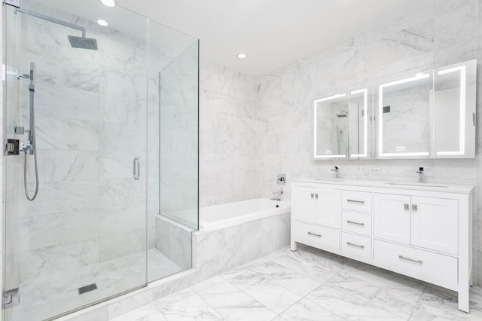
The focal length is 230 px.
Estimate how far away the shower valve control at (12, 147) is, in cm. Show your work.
Opposite edges: (12, 138), (12, 155)
True size ~ 10.0 cm
Size in pixels = 155 - 138 = 17 px
Distance from the camera = focal length * true size / size in pixels = 230 * 10.0 / 17 = 135.3 cm
